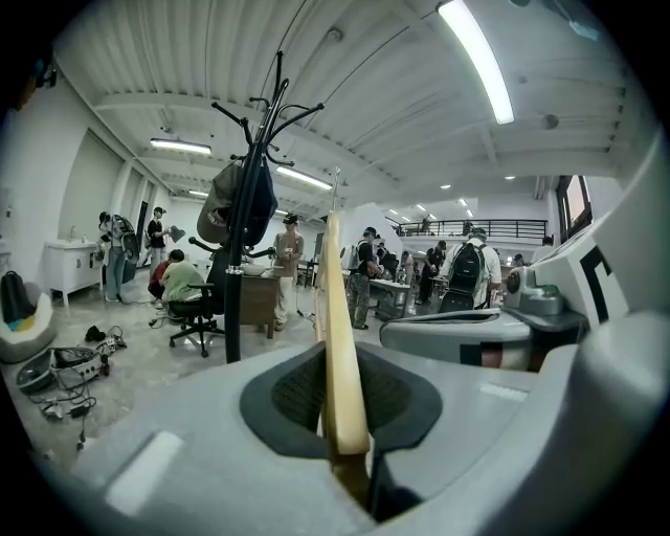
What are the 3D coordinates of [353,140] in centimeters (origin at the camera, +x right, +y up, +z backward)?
(29.0, 198.8, -210.7)

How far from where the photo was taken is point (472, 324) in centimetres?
7.2

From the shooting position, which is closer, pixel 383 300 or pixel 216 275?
pixel 216 275

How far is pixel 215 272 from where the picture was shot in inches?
58.63

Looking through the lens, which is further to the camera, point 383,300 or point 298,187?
point 298,187

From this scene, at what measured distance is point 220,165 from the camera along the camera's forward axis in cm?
282.2

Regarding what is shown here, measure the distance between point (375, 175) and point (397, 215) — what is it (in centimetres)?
203.5

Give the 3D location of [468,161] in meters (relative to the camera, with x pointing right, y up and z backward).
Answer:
(2.129, 1.672, -1.793)

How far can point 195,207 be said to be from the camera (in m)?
4.125

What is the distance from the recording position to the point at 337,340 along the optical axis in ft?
0.286

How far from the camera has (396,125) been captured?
1611mm

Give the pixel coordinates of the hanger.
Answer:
(337, 336)

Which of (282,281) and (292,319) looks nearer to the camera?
(282,281)

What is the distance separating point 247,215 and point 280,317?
190.7 cm

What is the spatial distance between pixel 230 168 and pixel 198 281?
5.134 ft

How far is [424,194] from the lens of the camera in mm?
3216

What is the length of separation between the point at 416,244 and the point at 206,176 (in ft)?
20.982

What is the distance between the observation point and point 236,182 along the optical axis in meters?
0.419
